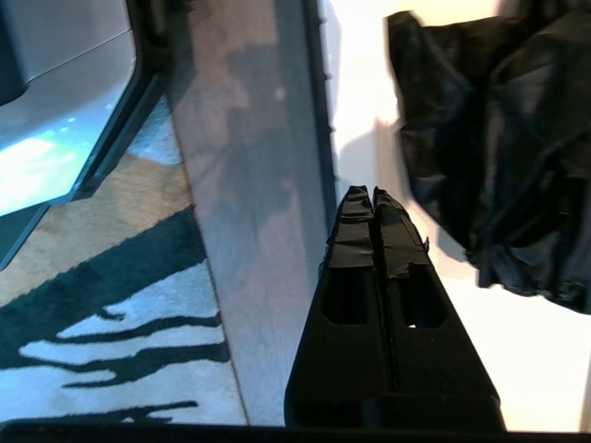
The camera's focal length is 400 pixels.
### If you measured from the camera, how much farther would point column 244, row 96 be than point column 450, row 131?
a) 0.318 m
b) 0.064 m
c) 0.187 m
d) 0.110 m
a

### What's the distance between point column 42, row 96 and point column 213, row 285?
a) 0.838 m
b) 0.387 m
b

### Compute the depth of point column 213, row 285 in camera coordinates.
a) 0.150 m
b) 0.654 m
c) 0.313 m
b

